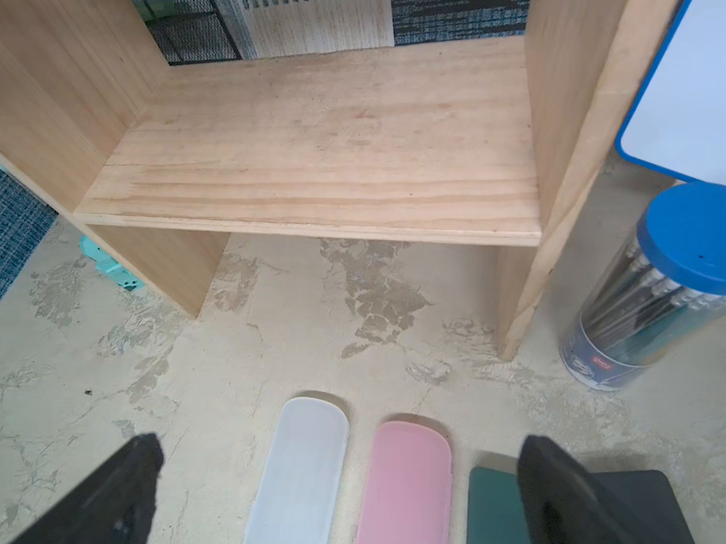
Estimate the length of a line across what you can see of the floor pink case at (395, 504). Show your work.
Physical span ≈ 7.8 cm
Edges: (363, 502), (449, 508)
Apparent span = √((449 − 363)² + (508 − 502)²) = 86 px
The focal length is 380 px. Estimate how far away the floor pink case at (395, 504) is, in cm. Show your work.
Depth = focal length × physical span / apparent span = 380 × 7.8 / 86 = 34.5 cm
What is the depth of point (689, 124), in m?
0.358
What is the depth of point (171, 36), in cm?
58.8
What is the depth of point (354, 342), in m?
0.446
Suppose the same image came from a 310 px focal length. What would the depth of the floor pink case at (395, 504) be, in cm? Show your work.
Depth = focal length × physical span / apparent span = 310 × 7.8 / 86 = 28.1 cm
